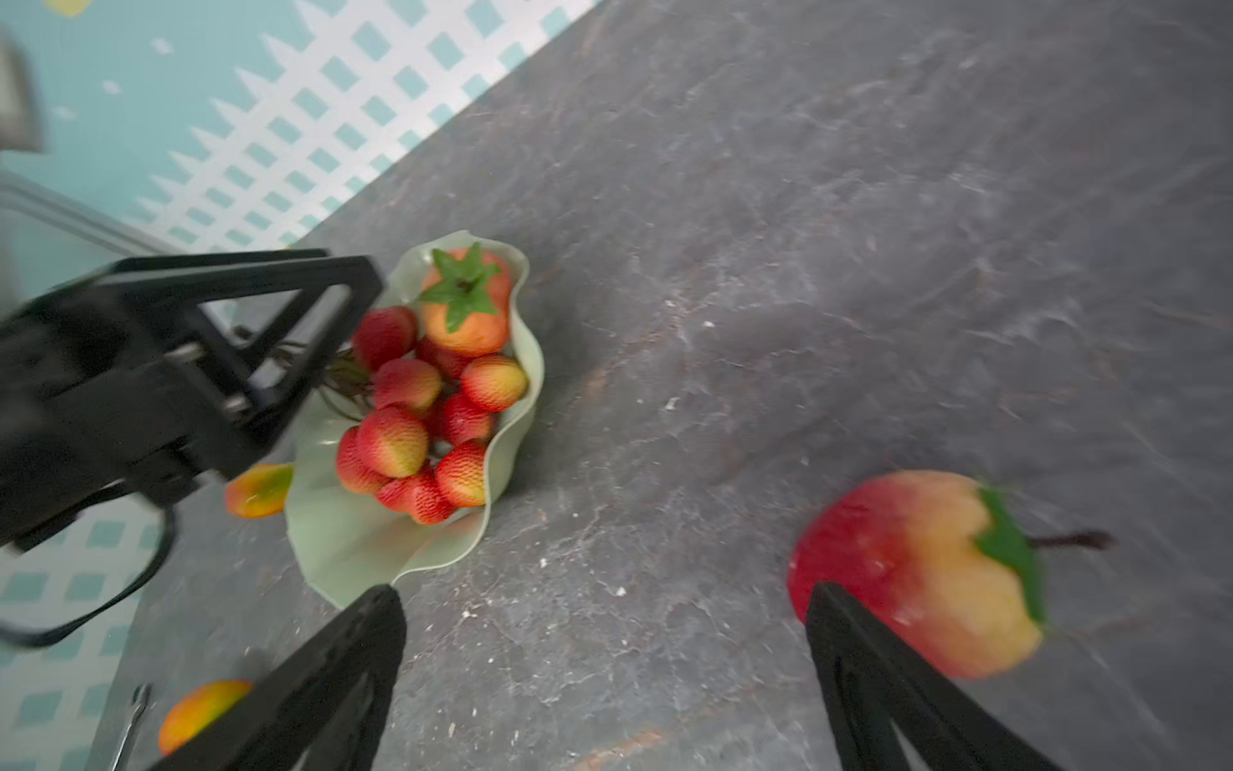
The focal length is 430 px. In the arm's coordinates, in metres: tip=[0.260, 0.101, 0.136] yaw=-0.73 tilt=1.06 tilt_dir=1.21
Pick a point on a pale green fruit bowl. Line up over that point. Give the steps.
Pale green fruit bowl: pixel (353, 541)
Where the gripper would land: (754, 610)
Offset right in the image ≈ -0.241 m
Offset up in the image ≈ 0.040 m
Image right, in the arm's axes = (cos(yaw), sin(yaw)) = (cos(-0.73), sin(-0.73)) = (0.745, -0.667)
Image up, in the arm's axes = (-sin(yaw), cos(yaw)) = (0.667, 0.745)
Move = offset right × image right + offset up × image up = -0.241 × (0.745, -0.667) + 0.040 × (0.667, 0.745) = (-0.153, 0.191) m
New position = tip + move = (0.260, 0.101) + (-0.153, 0.191) = (0.107, 0.292) m
Distance to move = √((-0.153)² + 0.191²) = 0.245 m
Lined up already (within 0.02 m)? 0.245 ≥ 0.02, so no
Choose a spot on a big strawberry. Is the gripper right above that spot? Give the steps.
Big strawberry: pixel (467, 320)
Where the gripper would land: (754, 610)
Offset right in the image ≈ -0.103 m
Offset up in the image ≈ 0.125 m
Image right, in the arm's axes = (cos(yaw), sin(yaw)) = (cos(-0.73), sin(-0.73)) = (0.745, -0.667)
Image up, in the arm's axes = (-sin(yaw), cos(yaw)) = (0.667, 0.745)
Move = offset right × image right + offset up × image up = -0.103 × (0.745, -0.667) + 0.125 × (0.667, 0.745) = (0.007, 0.162) m
New position = tip + move = (0.260, 0.101) + (0.007, 0.162) = (0.267, 0.263) m
Distance to move = √(0.007² + 0.162²) = 0.162 m
Lined up (within 0.02 m)? 0.162 ≥ 0.02, so no
